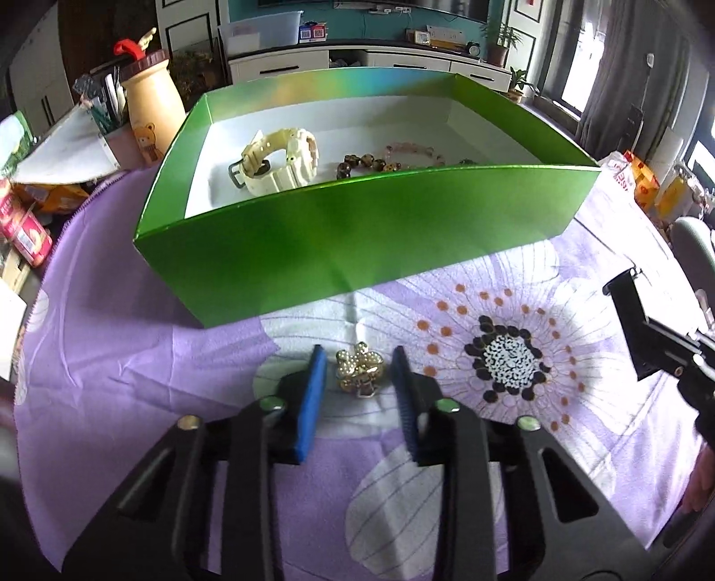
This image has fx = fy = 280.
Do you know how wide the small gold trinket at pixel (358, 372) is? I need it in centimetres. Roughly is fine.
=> 2 centimetres.
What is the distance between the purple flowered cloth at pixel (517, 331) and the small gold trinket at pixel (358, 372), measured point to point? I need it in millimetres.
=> 95 millimetres.
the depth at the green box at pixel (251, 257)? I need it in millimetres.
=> 102 millimetres.
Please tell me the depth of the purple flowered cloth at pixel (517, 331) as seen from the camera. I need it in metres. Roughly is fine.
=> 0.14 metres.
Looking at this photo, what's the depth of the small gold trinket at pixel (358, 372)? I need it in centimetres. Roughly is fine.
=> 12 centimetres.
